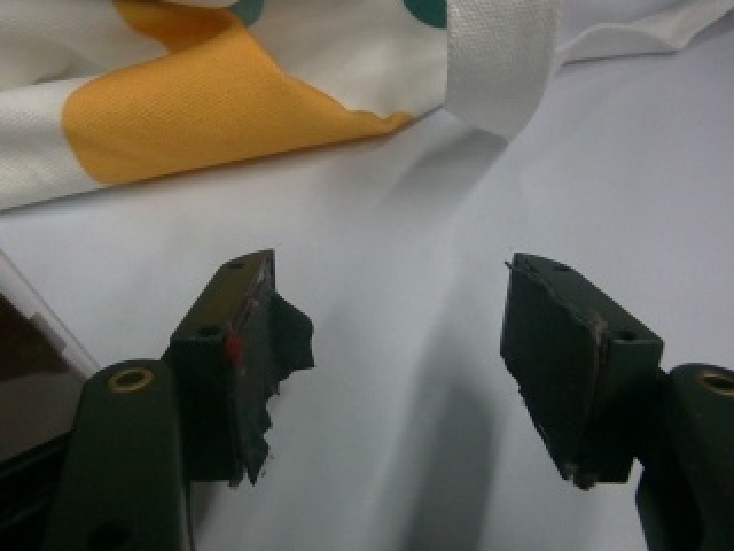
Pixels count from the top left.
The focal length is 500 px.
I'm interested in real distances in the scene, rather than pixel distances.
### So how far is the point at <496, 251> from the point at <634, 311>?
3.9 cm

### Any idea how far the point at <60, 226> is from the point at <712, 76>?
24.1 cm

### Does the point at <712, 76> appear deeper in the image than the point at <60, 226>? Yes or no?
yes

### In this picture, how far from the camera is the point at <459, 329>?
12.8 cm

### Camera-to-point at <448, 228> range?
14.7 cm

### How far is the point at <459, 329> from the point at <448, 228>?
3.3 cm

